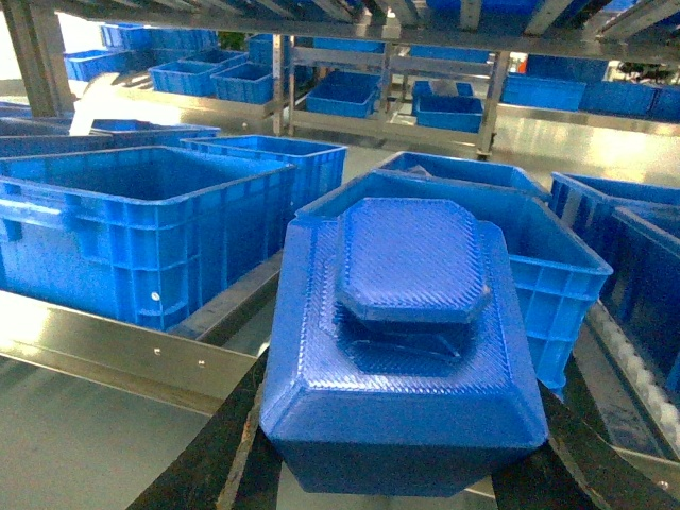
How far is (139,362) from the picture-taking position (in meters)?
0.511

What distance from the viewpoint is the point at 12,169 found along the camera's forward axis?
59.4 centimetres

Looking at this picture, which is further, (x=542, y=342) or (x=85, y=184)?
(x=85, y=184)

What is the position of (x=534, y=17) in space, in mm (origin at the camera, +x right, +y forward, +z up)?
(365, 842, 489)

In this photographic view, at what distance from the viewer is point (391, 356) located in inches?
2.51

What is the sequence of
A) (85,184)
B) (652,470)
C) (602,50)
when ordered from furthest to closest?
(602,50), (85,184), (652,470)

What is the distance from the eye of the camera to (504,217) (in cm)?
80.4

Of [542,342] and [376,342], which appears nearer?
[376,342]

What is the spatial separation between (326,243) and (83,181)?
794mm

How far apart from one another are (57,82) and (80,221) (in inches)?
43.26

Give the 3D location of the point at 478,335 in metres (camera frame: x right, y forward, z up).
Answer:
(0.020, 0.066, -0.011)

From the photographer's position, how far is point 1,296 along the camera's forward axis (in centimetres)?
51.6

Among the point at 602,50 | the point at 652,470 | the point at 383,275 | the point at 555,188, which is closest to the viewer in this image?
the point at 383,275

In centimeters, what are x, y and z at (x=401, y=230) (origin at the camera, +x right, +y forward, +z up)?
(0.8, 7.0, 0.6)

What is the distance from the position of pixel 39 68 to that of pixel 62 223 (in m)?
1.084

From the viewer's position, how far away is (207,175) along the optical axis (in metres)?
0.877

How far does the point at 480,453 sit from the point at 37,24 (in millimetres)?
1572

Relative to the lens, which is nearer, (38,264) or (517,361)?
(517,361)

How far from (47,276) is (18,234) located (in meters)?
0.059

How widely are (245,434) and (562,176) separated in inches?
47.10

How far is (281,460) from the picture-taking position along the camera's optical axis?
7.3 centimetres

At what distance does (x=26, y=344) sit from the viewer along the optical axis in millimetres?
542

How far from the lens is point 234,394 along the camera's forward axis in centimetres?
7.7
